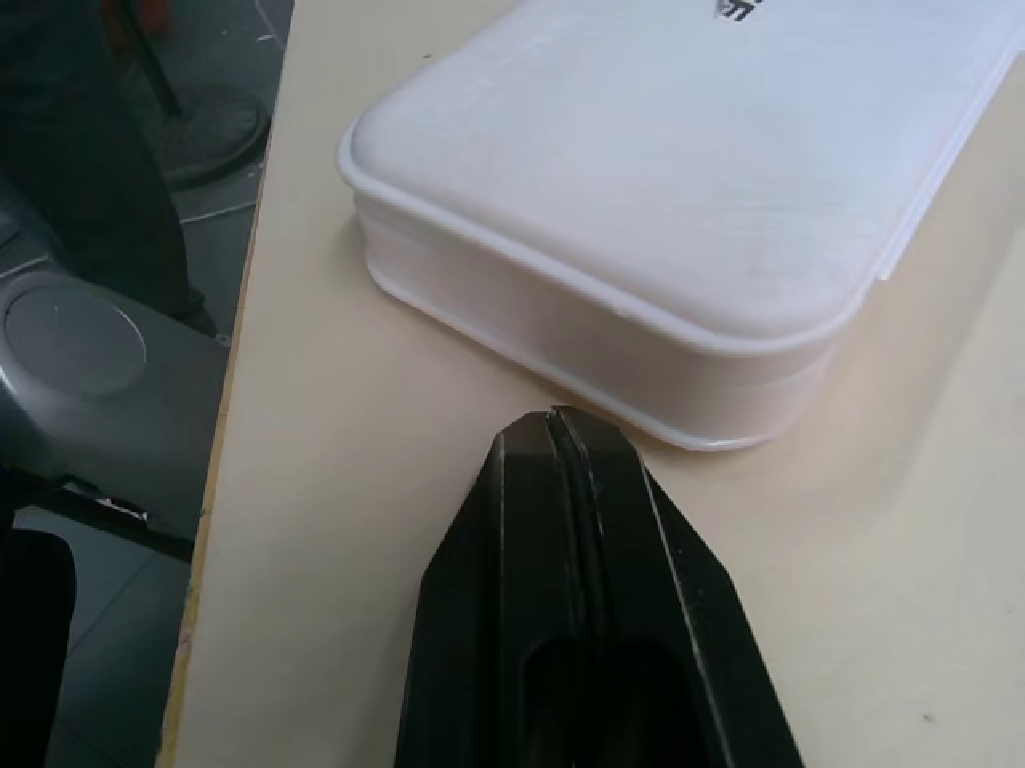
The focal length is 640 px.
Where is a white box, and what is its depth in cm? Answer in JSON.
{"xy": [652, 199], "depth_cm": 8.4}
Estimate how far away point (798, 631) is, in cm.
8.6
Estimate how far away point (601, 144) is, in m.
0.093
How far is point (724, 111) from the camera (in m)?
0.100
